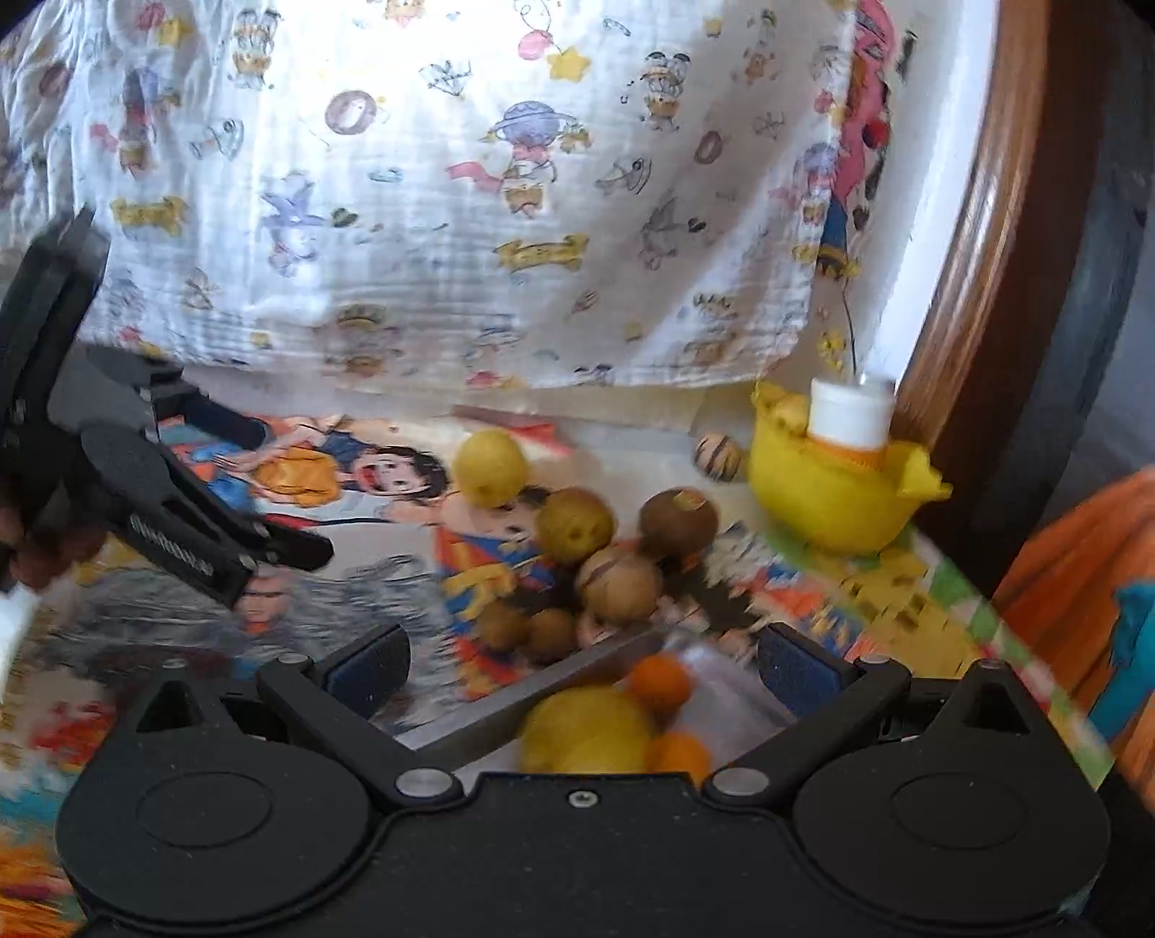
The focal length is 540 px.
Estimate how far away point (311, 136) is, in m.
0.265
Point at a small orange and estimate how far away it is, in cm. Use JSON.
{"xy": [659, 682], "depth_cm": 26.3}
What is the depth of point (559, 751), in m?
0.190
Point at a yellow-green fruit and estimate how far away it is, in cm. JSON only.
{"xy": [491, 470], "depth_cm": 37.5}
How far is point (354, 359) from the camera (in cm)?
36.9
